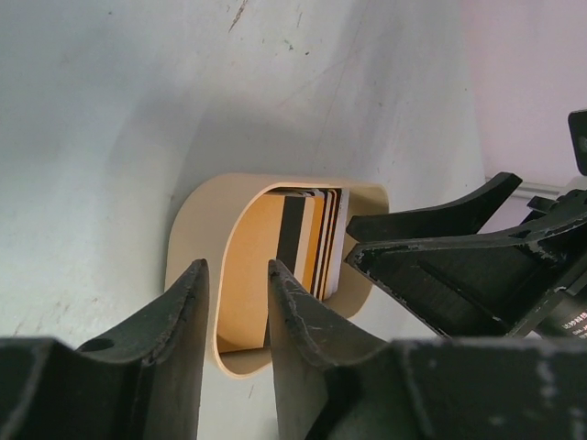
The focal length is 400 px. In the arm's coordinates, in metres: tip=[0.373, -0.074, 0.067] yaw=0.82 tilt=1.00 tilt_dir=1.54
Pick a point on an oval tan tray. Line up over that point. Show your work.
Oval tan tray: pixel (214, 208)
Where the gripper would land: (143, 235)
Offset right in the image ≈ 0.018 m
Offset up in the image ≈ 0.014 m
Image right, in the arm's axes = (cos(yaw), sin(yaw)) = (cos(0.82), sin(0.82)) = (0.682, 0.731)
Image up, in the arm's axes = (-sin(yaw), cos(yaw)) = (-0.731, 0.682)
Move = offset right × image right + offset up × image up = 0.018 × (0.682, 0.731) + 0.014 × (-0.731, 0.682) = (0.002, 0.023) m
Goal = tip + move = (0.373, -0.074) + (0.002, 0.023) = (0.375, -0.051) m
Distance to move = √(0.002² + 0.023²) = 0.023 m
Already lined up (within 0.02 m)? 0.023 ≥ 0.02, so no
